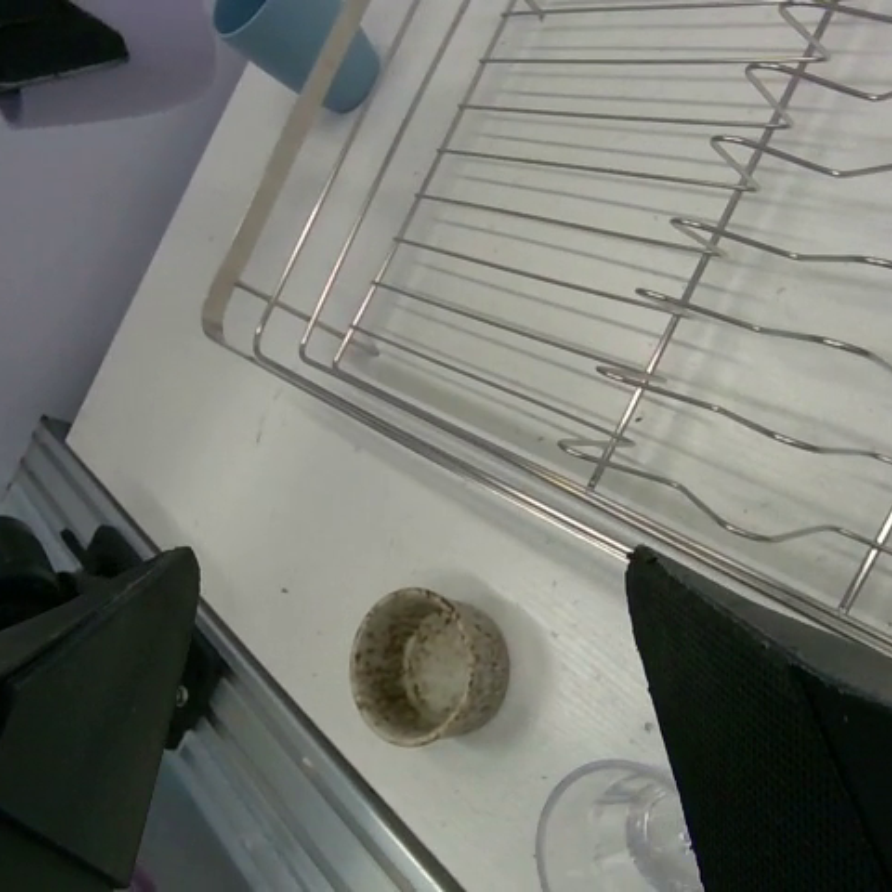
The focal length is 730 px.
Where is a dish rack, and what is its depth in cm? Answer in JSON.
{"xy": [645, 261], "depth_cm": 36.1}
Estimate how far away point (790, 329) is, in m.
0.311
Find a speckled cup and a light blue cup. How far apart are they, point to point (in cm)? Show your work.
Speckled cup: pixel (430, 668), depth ~ 37.4 cm
Light blue cup: pixel (281, 36), depth ~ 47.6 cm
Offset in the image plane ~ 39.6 cm
Depth offset = 47.6 - 37.4 = 10.2 cm
Straight-line distance = sqrt(offset in the image plane**2 + depth offset**2) = sqrt(39.6**2 + 10.2**2) = 40.9 cm
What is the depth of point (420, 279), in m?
0.454
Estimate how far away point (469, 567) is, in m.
0.381
